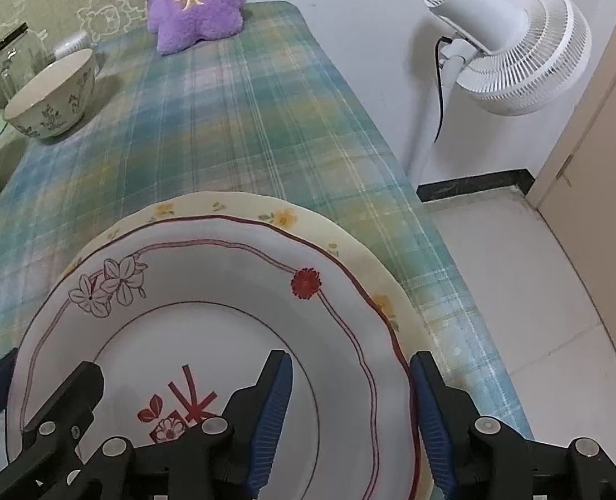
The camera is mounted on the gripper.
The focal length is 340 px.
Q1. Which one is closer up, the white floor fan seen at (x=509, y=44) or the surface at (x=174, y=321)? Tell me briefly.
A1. That's the surface at (x=174, y=321).

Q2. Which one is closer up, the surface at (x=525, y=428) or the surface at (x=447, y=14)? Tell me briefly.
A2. That's the surface at (x=525, y=428).

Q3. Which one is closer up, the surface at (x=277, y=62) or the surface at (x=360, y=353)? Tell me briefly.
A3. That's the surface at (x=360, y=353).

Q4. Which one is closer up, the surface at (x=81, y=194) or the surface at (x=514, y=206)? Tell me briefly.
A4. That's the surface at (x=81, y=194).

